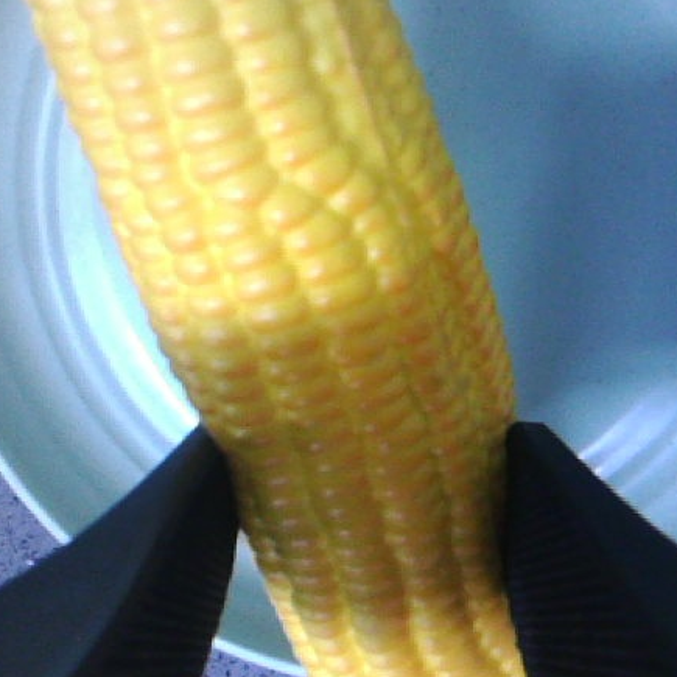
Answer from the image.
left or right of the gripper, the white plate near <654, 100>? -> right
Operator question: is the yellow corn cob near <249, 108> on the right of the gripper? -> No
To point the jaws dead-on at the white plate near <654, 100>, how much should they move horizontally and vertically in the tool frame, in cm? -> 5.3 to the right; 5.1 up
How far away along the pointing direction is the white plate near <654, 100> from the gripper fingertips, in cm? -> 4.8
